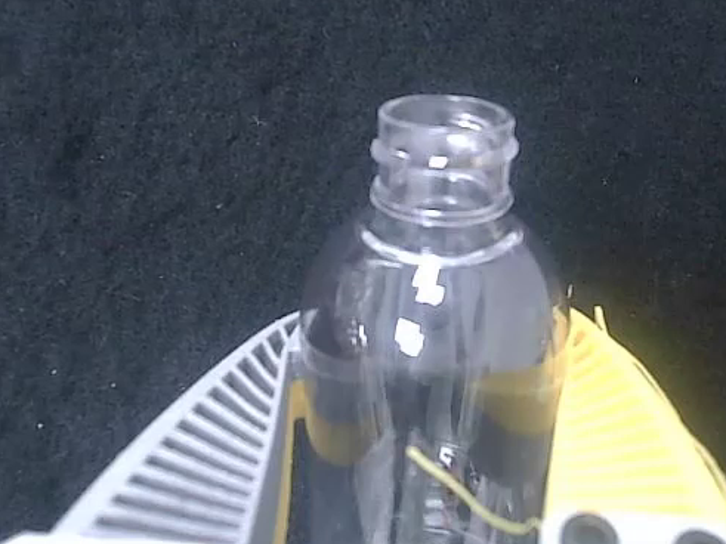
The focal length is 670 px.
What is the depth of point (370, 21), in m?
0.199
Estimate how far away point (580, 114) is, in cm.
19.8
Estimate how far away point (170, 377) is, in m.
0.172
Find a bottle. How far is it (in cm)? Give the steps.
Location: (436, 312)
Endpoints: (302, 347), (564, 347)
Size in the image = 564 - 302 = 262 px
Real size: about 4.2 cm
Distance from the camera = focal length * real size / size in the image = 670 * 4.2 / 262 = 10.7 cm
